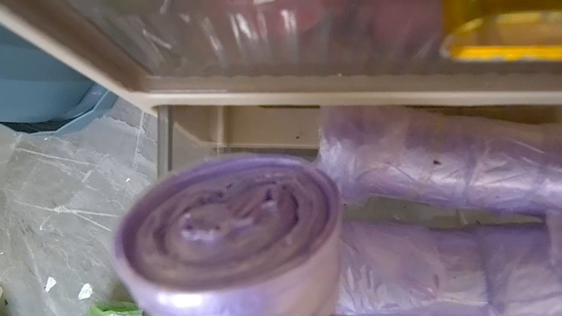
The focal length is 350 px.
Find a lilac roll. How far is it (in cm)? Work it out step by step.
Location: (453, 162)
Edges: (471, 208), (477, 117)
Size in pixels = sqrt((477 - 471)^2 + (208 - 117)^2) = 91 px
Actual size: about 3.3 cm
Depth = focal length * actual size / size in pixels = 350 * 3.3 / 91 = 12.7 cm
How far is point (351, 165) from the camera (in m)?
0.132
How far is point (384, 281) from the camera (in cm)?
13.1
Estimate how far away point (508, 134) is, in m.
0.128
